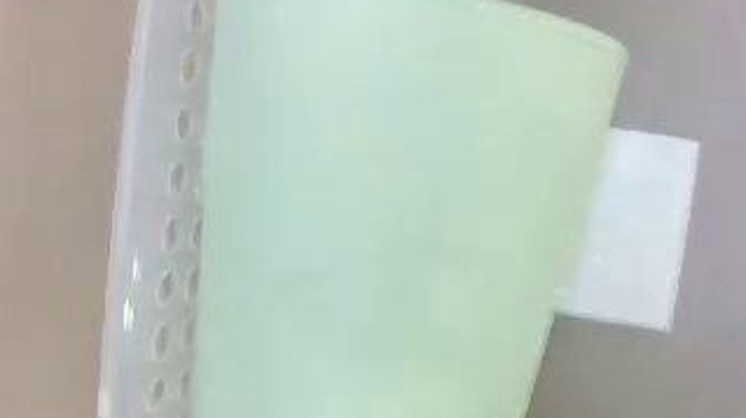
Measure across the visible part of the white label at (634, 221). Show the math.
Real span: about 5.2 cm
Endpoints: (614, 323), (652, 133)
Span in the image = sqrt((652 - 614)^2 + (323 - 133)^2) = 194 px
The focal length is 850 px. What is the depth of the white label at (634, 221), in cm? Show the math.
Distance from the camera = focal length * real span / span in the image = 850 * 5.2 / 194 = 22.8 cm
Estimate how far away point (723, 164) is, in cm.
21.2
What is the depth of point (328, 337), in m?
0.141
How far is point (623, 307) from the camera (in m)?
0.220
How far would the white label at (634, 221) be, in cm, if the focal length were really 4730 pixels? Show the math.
Distance from the camera = focal length * real span / span in the image = 4730 * 5.2 / 194 = 126.8 cm
